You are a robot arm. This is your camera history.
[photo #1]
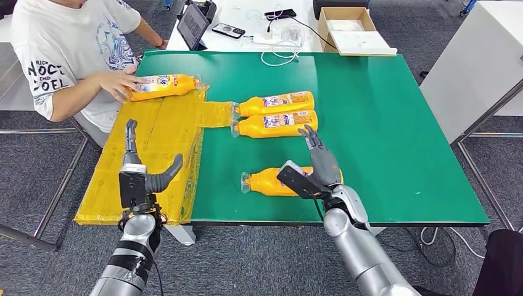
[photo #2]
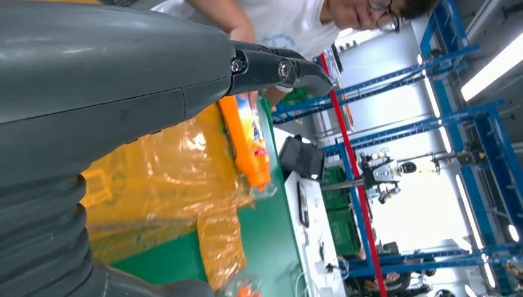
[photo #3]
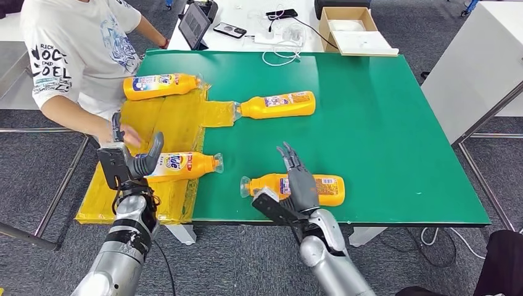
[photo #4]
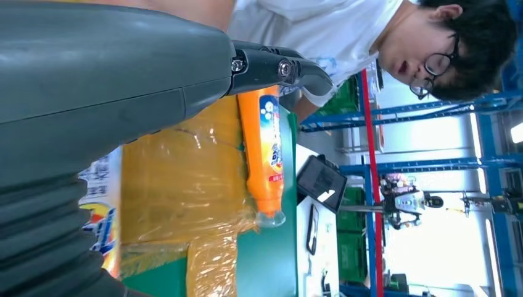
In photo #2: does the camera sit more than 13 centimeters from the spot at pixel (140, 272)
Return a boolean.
true
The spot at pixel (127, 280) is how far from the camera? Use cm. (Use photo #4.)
Somewhere near 30.1 centimeters.
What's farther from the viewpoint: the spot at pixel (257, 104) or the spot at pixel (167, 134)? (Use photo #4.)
It's the spot at pixel (257, 104).
